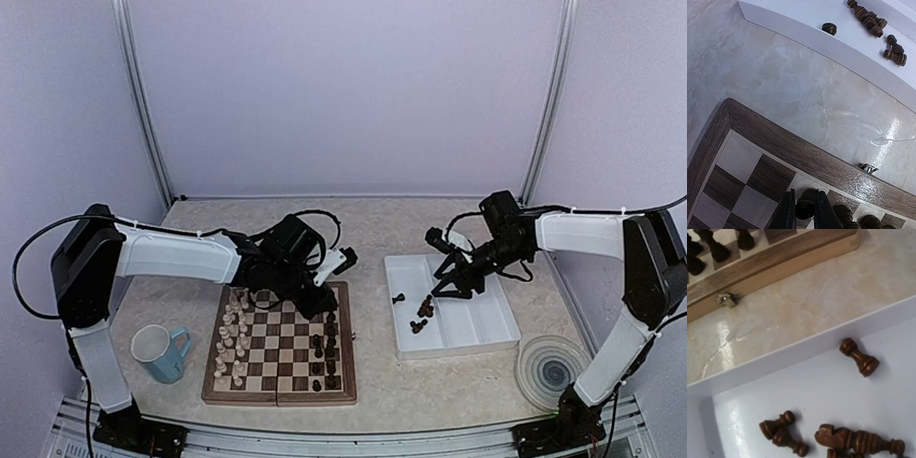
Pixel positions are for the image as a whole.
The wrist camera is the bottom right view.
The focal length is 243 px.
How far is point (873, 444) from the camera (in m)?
0.16
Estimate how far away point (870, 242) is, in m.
0.24
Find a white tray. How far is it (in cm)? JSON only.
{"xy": [798, 350], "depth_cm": 18.3}
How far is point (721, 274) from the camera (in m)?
0.22
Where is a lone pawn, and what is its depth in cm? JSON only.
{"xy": [859, 357], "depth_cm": 18.6}
